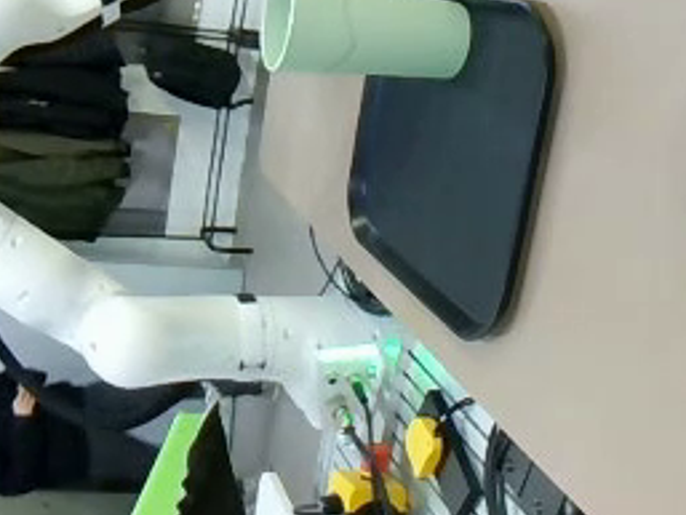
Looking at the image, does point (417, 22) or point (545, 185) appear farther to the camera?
point (417, 22)

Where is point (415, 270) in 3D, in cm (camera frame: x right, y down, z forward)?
(6.3, 1.2, 86.1)

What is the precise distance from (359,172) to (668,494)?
0.542 metres

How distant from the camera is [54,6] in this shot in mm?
1235

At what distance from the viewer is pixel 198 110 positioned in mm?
4659

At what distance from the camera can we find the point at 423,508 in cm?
117.3

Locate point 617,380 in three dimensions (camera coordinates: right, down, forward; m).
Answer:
(0.169, 0.078, 0.583)

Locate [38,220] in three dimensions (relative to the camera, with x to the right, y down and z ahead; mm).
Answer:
(-1411, -150, 4343)

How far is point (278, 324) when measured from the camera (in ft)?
4.080

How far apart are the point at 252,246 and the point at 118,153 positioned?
0.780m

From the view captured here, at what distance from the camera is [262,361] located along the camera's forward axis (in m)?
1.236

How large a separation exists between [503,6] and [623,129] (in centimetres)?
18.3

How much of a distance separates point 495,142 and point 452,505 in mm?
503

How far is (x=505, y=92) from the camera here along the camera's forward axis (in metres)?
0.715

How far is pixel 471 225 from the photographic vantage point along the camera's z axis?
762mm

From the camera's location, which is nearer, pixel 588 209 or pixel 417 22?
pixel 588 209

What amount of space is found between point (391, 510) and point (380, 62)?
64.4 centimetres

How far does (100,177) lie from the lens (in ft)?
14.132

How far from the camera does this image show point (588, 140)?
0.620 meters

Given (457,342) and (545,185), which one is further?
(457,342)

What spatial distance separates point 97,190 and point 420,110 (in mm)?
3665
